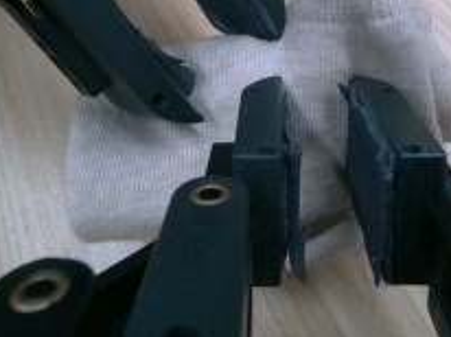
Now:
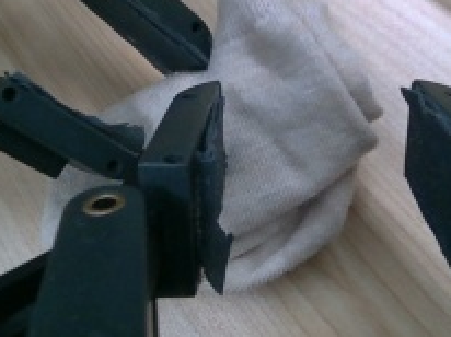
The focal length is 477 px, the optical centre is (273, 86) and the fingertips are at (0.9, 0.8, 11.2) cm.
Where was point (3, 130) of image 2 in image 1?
[55, 25]
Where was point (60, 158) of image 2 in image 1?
[105, 76]
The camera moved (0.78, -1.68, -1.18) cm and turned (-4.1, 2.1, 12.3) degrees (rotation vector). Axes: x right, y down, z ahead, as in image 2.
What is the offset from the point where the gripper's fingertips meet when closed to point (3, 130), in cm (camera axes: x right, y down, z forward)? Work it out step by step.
Same point in image 1: (55, 25)
Lens distortion: small
With the camera's turn undone = (55, 25) rotated by (4.1, -2.1, -12.3) degrees = (20, 40)
Shift in y = 40 - 130 = -90 px
Pixels from centre = 40 - 86 = -46 px
Depth = (focal length · move down - pixels from centre · move ahead) / shift = (477 · (-1.68) - (-46) · (-1.18)) / (-90) = (-801.36 - 54.28) / (-90) = -855.64 / (-90) = 9.5 cm
Right of the camera = (x - centre x) · depth / focal length = (3 - 273) · 9.5 / 477 = -5.4 cm
Down from the camera = (y - centre y) · depth / focal length = (130 - 86) · 9.5 / 477 = 0.9 cm
Offset = (right, down, depth) - fingertips = (-5.4, 0.9, 9.5) - (0.9, 0.8, 11.2) = (-6.3, 0.1, -1.7) cm
Between the fingers? no
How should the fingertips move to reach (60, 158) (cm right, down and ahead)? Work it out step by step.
Same point in image 1: (105, 76)
Lens distortion: small
With the camera's turn undone = (105, 76) rotated by (4.1, -2.1, -12.3) degrees = (83, 80)
Shift in y = 80 - 158 = -78 px
Pixels from centre = 80 - 86 = -6 px
Depth = (focal length · move down - pixels from centre · move ahead) / shift = (477 · (-1.68) - (-6) · (-1.18)) / (-78) = (-801.36 - 7.08) / (-78) = -808.44 / (-78) = 10.4 cm
Right of the camera = (x - centre x) · depth / focal length = (60 - 273) · 10.4 / 477 = -4.6 cm
Down from the camera = (y - centre y) · depth / focal length = (158 - 86) · 10.4 / 477 = 1.6 cm
Offset = (right, down, depth) - fingertips = (-4.6, 1.6, 10.4) - (0.9, 0.8, 11.2) = (-5.5, 0.8, -0.8) cm
Between the fingers? no
